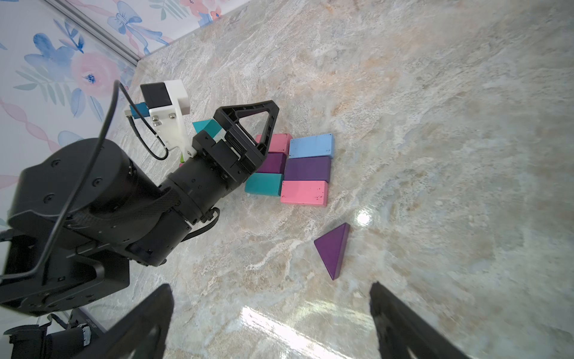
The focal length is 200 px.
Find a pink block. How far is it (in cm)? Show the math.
Position in the image: (300, 192)
Edge pixels: (281, 190), (327, 193)
Size in pixels = sqrt((327 - 281)^2 + (193 - 190)^2) = 46 px
True size ≈ 6.3 cm
Distance from the camera = focal length * true size / size in pixels = 200 * 6.3 / 46 = 27.4 cm
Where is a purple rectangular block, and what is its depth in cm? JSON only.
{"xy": [273, 163], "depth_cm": 30.1}
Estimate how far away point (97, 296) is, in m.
0.189
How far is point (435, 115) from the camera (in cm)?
22.6
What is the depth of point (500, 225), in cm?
18.0
